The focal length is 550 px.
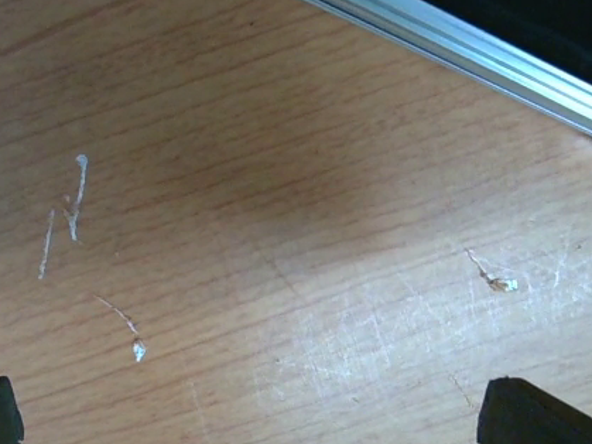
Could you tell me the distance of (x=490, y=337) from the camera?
14.1 centimetres

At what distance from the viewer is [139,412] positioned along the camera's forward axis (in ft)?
0.460

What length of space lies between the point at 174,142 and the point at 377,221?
5.0cm

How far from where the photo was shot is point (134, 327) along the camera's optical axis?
13.3cm

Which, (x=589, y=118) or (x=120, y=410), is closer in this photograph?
(x=589, y=118)

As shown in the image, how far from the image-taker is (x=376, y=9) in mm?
88

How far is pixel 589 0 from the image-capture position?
0.379 feet

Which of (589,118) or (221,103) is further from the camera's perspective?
(221,103)

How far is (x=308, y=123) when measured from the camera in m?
0.123

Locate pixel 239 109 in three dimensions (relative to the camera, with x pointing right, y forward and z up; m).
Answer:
(-0.013, 0.121, 0.025)

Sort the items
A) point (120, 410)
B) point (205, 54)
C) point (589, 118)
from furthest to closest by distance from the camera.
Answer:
1. point (120, 410)
2. point (205, 54)
3. point (589, 118)

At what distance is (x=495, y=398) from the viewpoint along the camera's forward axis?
9.4 cm

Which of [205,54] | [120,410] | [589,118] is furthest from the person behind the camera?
[120,410]

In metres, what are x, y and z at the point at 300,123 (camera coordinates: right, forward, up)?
(0.001, 0.123, 0.022)

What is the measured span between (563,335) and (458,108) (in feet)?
0.209

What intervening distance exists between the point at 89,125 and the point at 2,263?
0.041 meters

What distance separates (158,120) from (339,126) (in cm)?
4.0

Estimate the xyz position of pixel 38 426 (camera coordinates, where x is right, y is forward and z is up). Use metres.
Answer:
(-0.067, 0.139, -0.054)

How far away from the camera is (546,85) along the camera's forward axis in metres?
0.092

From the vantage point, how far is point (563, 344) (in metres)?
0.143

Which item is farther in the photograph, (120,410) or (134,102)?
(120,410)

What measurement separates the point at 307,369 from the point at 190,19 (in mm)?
88

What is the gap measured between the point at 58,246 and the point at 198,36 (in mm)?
58
